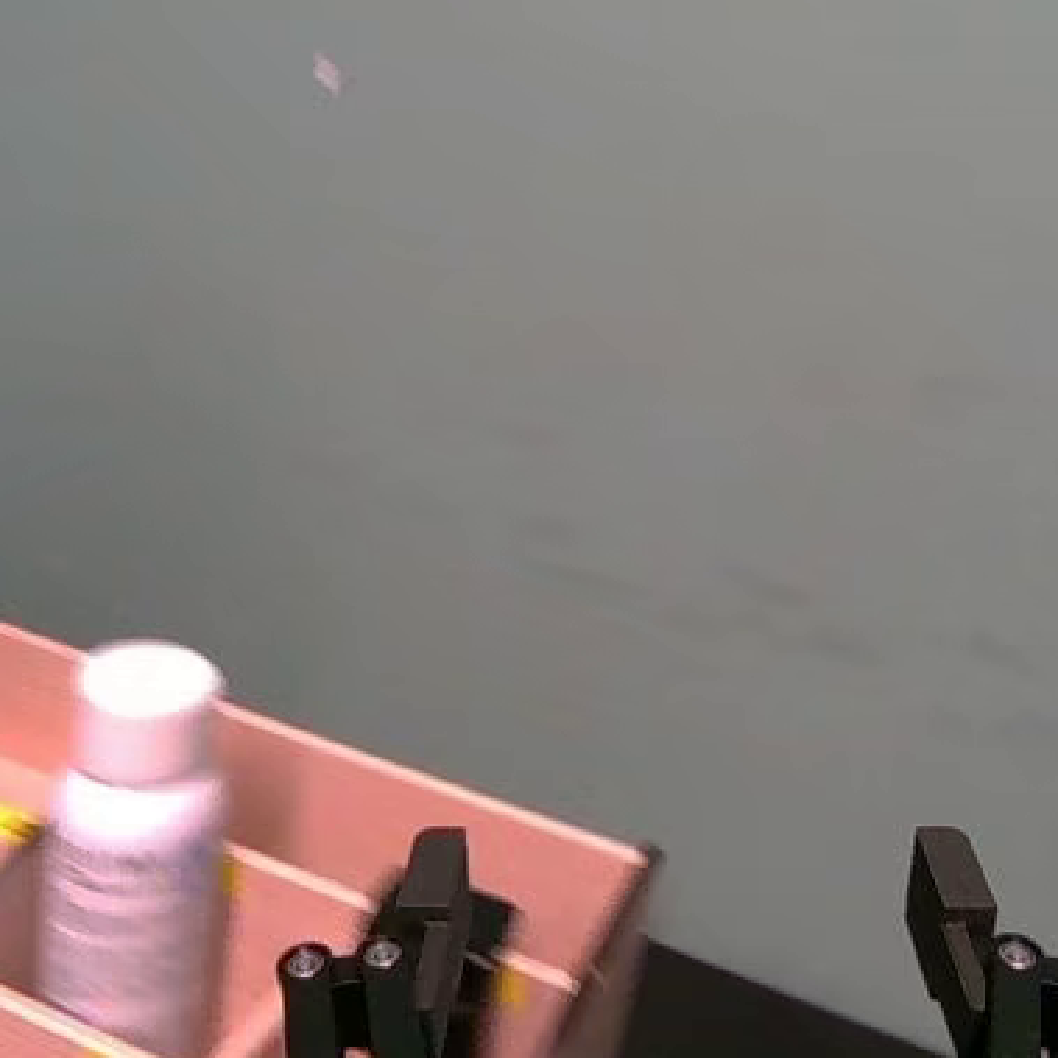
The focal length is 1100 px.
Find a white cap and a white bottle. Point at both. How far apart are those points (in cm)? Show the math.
White cap: at (149, 693), depth ≈ 28.3 cm
White bottle: at (135, 833), depth ≈ 28.2 cm
Offset across the image ≈ 3.6 cm
Depth offset = 28.3 - 28.2 = 0.1 cm
Distance = sqrt(offset across the image^2 + depth offset^2) = sqrt(3.6^2 + 0.1^2) = 3.6 cm
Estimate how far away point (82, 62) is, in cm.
54.0
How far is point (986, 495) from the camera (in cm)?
44.4
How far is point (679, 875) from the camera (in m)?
0.528
